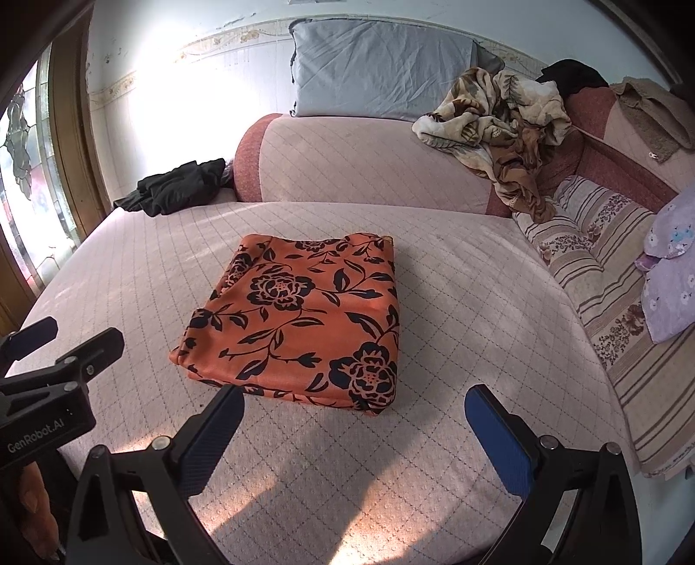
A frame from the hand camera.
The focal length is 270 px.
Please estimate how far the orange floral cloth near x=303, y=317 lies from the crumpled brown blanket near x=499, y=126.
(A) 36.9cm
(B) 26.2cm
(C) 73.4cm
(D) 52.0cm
(C)
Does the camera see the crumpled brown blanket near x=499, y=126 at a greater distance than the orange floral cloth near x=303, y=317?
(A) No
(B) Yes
(B)
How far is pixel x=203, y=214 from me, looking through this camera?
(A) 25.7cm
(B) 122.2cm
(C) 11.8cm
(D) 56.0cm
(D)
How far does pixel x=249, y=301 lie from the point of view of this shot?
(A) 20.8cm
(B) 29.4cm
(B)
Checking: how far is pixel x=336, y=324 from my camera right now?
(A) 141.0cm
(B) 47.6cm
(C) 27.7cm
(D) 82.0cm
(C)
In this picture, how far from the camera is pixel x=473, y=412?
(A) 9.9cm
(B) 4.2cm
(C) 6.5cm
(A)
